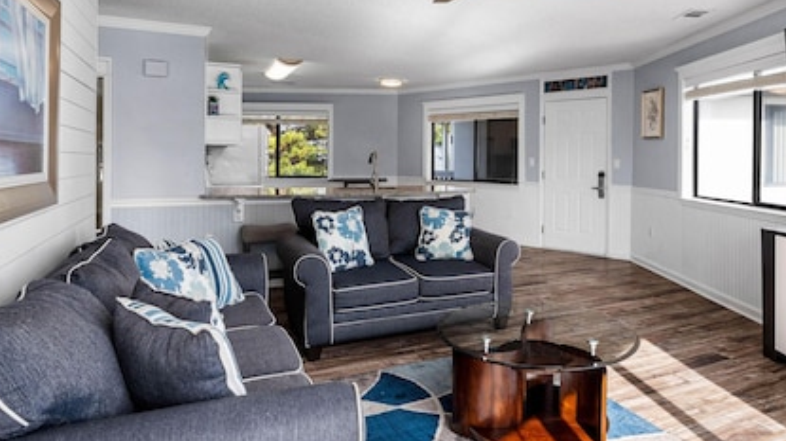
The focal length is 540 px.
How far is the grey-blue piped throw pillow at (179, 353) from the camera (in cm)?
138.2
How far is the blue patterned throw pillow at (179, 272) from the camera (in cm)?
250.4
